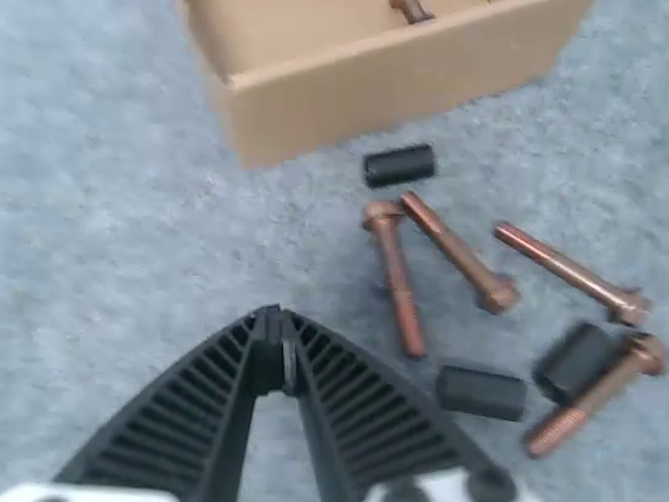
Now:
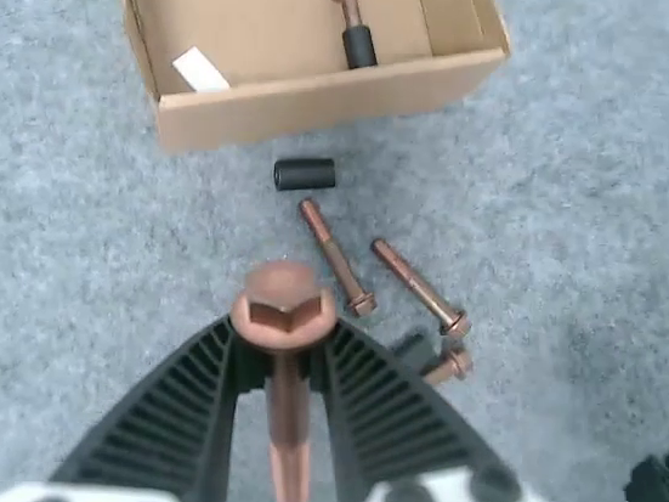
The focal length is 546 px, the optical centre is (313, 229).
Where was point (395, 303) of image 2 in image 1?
[541, 294]
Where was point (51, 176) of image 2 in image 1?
[124, 214]
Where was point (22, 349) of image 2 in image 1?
[101, 404]
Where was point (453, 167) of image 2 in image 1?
[568, 137]
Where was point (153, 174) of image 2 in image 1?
[231, 196]
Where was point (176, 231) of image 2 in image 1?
[264, 249]
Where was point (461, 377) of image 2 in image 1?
[658, 374]
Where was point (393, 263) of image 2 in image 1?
[527, 246]
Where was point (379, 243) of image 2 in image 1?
[504, 227]
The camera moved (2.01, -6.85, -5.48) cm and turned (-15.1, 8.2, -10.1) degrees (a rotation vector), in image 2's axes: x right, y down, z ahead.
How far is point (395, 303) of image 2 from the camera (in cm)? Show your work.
In image 1: (541, 294)
Lens distortion: small
Corrected for the turn = (541, 294) rotated by (15.1, -8.2, 10.1) degrees = (451, 181)
Shift in y = 181 − 303 = -122 px
Pixels from centre = 181 − 229 = -48 px
Depth = (focal length × move down − pixels from centre × move ahead) / shift = (546 × (-6.85) − (-48) × (-5.48)) / (-122) = (-3740.1 − 263.04) / (-122) = -4003.14 / (-122) = 32.8 cm
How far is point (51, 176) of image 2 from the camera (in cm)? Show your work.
In image 1: (124, 214)
Lens distortion: small
Corrected for the turn = (124, 214) rotated by (15.1, -8.2, 10.1) degrees = (38, 15)
Shift in y = 15 − 176 = -161 px
Pixels from centre = 15 − 229 = -214 px
Depth = (focal length × move down − pixels from centre × move ahead) / shift = (546 × (-6.85) − (-214) × (-5.48)) / (-161) = (-3740.1 − 1172.72) / (-161) = -4912.82 / (-161) = 30.5 cm
